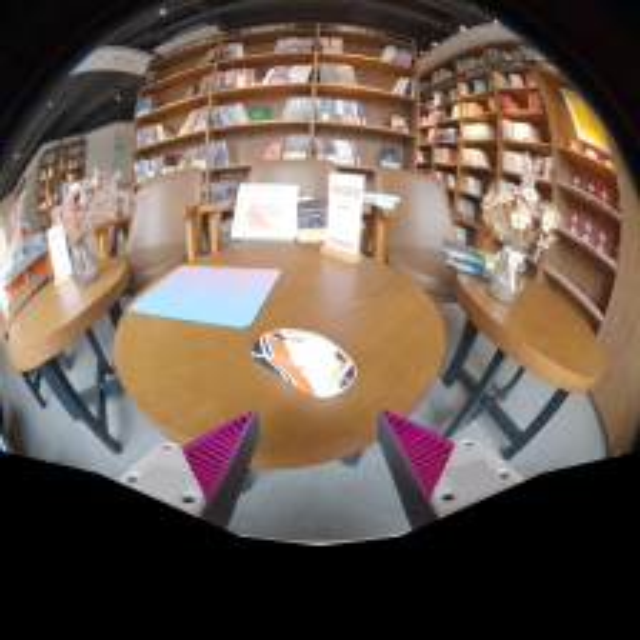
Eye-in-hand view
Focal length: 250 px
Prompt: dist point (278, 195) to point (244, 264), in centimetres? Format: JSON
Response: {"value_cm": 65.2}

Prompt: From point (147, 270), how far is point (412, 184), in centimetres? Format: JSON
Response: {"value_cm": 128.8}

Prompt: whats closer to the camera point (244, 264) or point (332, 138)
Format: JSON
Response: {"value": "point (244, 264)"}

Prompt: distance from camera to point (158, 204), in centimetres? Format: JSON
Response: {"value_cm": 101.8}

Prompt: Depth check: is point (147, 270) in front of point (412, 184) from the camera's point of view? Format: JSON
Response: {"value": true}

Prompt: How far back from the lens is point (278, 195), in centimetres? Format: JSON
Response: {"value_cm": 103.7}

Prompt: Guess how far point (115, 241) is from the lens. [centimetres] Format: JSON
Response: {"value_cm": 107.2}

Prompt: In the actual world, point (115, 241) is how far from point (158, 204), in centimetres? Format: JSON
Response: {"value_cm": 41.6}

